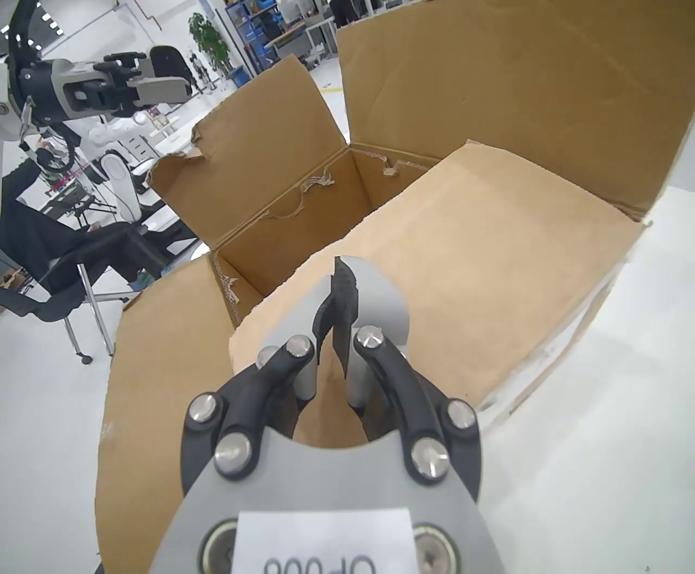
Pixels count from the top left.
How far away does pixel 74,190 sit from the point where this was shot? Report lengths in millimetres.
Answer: around 3295 mm
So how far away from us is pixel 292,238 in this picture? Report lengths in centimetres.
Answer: around 36.8 cm
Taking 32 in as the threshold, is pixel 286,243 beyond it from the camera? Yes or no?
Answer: no
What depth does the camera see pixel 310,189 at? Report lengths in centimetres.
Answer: around 34.8 cm
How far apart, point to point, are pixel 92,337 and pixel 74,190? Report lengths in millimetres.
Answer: around 2682 mm
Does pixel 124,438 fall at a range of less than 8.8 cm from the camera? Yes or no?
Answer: no
